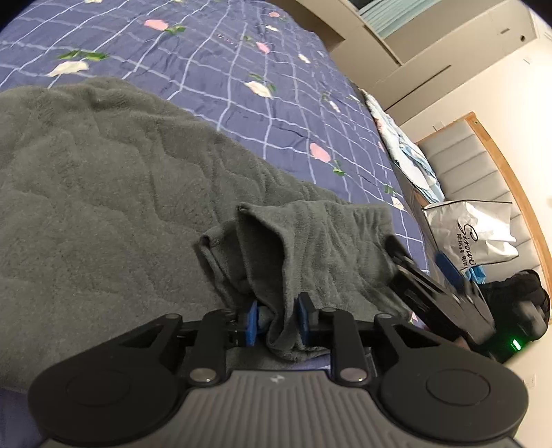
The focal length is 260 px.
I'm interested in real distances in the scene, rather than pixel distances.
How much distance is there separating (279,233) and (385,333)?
89mm

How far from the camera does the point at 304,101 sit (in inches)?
16.84

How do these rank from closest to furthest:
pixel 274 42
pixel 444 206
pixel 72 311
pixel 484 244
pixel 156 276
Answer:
pixel 72 311, pixel 156 276, pixel 274 42, pixel 484 244, pixel 444 206

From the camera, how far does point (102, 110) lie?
0.135 metres

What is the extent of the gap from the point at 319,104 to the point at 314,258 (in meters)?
0.414

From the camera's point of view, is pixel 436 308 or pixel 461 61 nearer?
pixel 436 308

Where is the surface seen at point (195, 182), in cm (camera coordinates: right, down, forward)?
(-6.0, -4.1, 17.5)

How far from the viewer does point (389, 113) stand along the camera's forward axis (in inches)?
72.86

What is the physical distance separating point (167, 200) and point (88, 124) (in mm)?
84

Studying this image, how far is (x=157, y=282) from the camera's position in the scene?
0.138 meters

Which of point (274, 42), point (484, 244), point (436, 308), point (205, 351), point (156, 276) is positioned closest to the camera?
point (205, 351)

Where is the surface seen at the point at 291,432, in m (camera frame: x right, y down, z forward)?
(0.003, 0.039, 0.041)

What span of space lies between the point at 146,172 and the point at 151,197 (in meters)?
0.019

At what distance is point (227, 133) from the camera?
266 mm

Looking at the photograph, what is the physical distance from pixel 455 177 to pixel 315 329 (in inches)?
66.51

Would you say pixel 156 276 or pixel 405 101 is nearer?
pixel 156 276

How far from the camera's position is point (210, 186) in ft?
0.600

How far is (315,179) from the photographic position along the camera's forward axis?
316 millimetres

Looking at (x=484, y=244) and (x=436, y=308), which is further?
(x=484, y=244)

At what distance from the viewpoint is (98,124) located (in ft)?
0.434

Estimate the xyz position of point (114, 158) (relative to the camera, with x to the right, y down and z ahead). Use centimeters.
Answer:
(-10.6, -5.2, 13.6)

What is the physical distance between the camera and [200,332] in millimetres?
82

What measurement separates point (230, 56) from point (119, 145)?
0.343 metres
